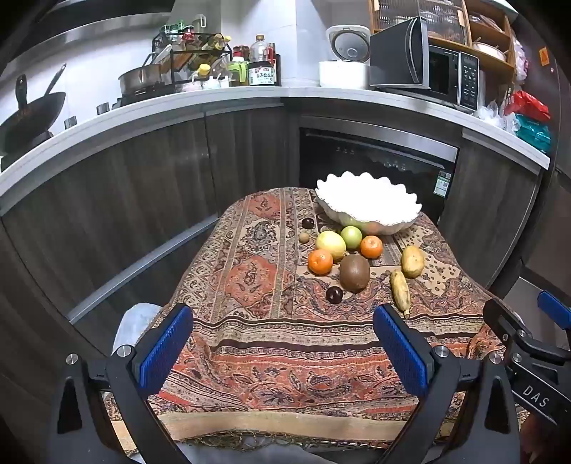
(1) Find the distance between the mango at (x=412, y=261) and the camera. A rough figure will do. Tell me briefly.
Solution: 37cm or so.
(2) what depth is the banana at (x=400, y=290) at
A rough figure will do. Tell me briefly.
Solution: Maybe 33cm.
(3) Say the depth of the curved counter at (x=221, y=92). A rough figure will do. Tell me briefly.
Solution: Roughly 49cm from the viewpoint.
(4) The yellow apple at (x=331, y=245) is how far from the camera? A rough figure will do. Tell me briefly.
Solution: About 41cm from the camera.
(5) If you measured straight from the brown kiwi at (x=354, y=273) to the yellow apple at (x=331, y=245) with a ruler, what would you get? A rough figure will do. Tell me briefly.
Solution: About 8cm.
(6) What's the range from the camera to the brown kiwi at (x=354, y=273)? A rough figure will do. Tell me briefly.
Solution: 35cm.
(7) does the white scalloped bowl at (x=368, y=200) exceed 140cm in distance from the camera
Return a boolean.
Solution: false
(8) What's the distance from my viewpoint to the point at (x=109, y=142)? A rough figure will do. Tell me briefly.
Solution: The depth is 33cm.
